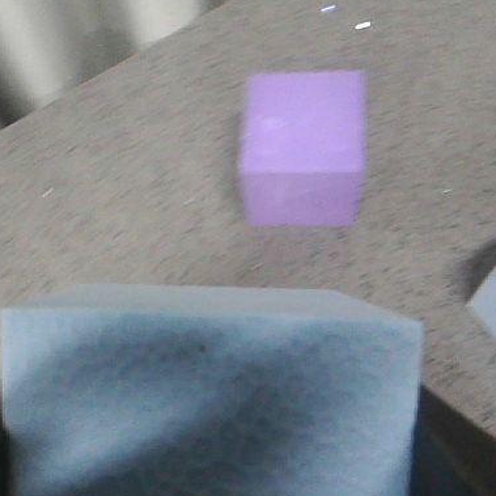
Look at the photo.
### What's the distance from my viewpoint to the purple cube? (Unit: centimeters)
32.2cm

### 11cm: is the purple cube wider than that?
nope

